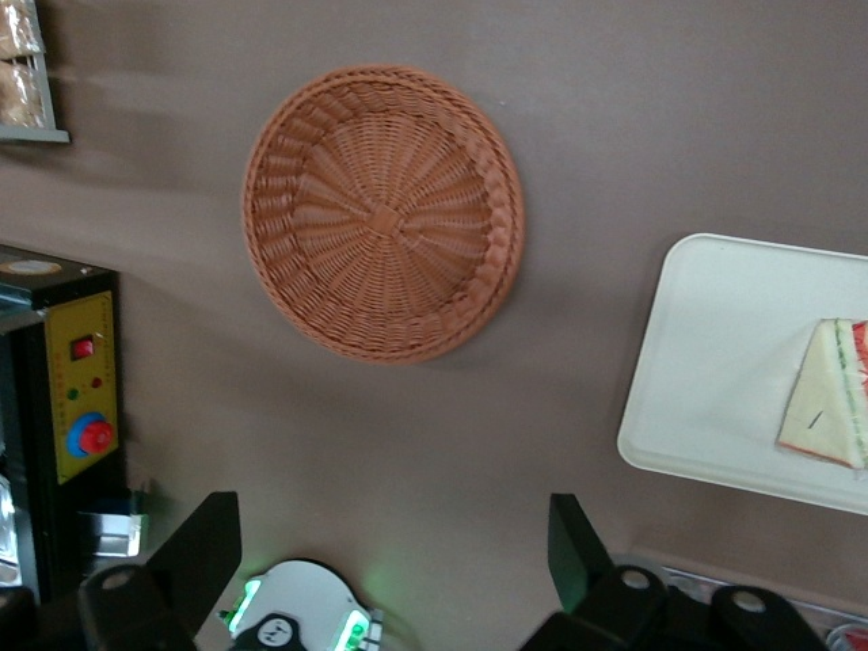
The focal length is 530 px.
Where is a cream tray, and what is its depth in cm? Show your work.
Position in the image: (718, 366)
Endpoints: (740, 487), (790, 246)
Size in pixels = √((790 − 740)² + (487 − 246)²) = 246 px
True size ≈ 26.6 cm
Distance = focal length × true size / size in pixels = 530 × 26.6 / 246 = 57.3 cm
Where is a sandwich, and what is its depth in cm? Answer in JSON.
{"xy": [826, 411], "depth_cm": 53.6}
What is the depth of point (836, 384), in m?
0.527
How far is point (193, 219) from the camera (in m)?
0.621
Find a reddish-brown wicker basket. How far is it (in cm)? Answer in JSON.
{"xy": [385, 214], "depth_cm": 55.8}
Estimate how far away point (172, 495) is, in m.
0.756
